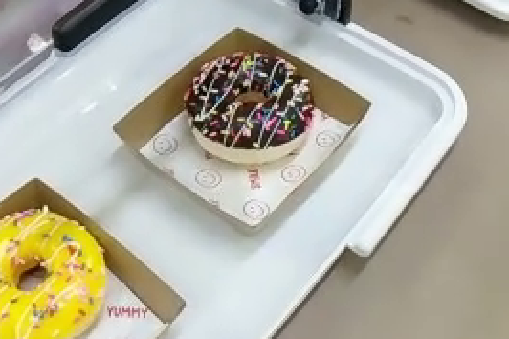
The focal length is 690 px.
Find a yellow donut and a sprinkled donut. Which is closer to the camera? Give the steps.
Yellow donut: at (37, 318), depth ≈ 39.8 cm
Sprinkled donut: at (249, 106), depth ≈ 48.5 cm
Depths: 39.8 < 48.5
Closer: yellow donut
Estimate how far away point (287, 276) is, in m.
0.448
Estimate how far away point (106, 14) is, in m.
0.320
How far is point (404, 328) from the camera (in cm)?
43.1
